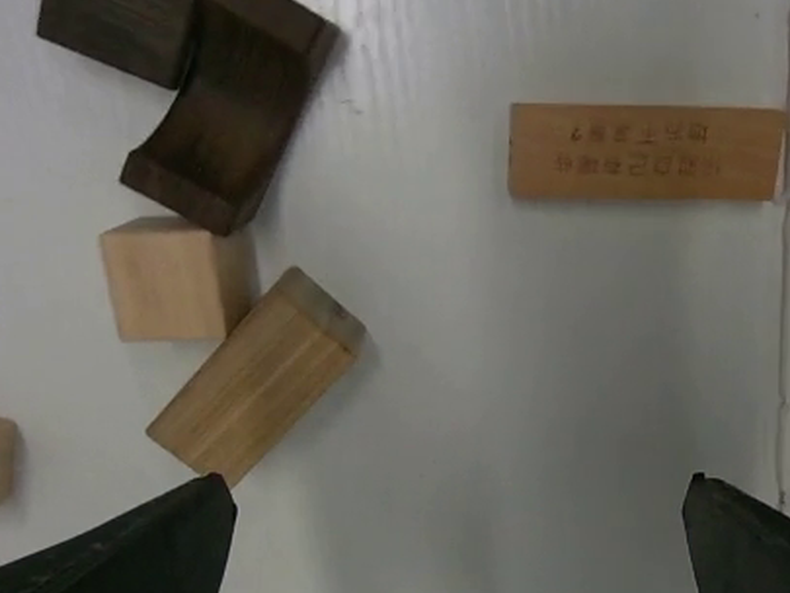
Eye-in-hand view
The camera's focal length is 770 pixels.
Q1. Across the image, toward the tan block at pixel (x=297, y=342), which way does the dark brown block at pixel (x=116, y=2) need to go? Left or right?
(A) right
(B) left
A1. A

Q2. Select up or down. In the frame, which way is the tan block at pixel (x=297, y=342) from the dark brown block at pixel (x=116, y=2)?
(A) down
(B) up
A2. A

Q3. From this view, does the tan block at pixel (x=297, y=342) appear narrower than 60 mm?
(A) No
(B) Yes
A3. B

